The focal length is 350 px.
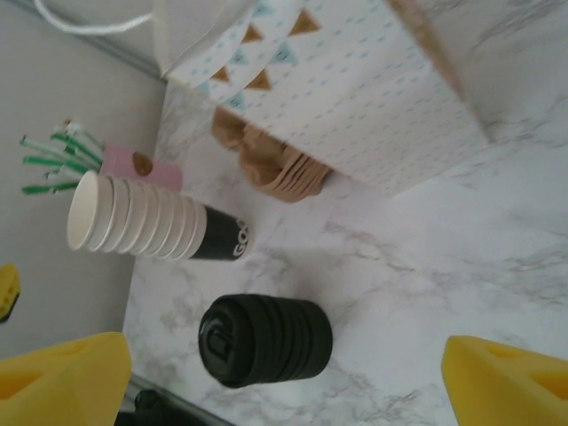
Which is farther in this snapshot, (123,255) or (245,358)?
(123,255)

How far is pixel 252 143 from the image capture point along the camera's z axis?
0.442 meters

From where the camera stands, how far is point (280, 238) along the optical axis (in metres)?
0.482

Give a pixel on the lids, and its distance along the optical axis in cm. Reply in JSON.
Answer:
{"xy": [267, 342], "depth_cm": 32.3}

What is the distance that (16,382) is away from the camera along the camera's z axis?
0.071 metres

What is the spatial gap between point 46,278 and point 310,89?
29.41 inches

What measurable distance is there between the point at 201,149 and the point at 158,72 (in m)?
0.376

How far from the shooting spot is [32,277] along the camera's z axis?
2.310 ft

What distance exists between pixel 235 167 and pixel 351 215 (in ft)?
0.859

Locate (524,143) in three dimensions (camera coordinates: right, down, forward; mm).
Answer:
(208, -63, 299)

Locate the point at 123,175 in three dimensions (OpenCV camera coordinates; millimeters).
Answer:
(-295, -75, 640)

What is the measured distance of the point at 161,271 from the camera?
0.697 m

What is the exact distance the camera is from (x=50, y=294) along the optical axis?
72.4 cm

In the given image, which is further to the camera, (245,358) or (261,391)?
(261,391)

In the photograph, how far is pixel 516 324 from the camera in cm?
27.4

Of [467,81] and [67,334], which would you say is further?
[67,334]

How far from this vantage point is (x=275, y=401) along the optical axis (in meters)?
0.425

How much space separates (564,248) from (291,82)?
24.0cm
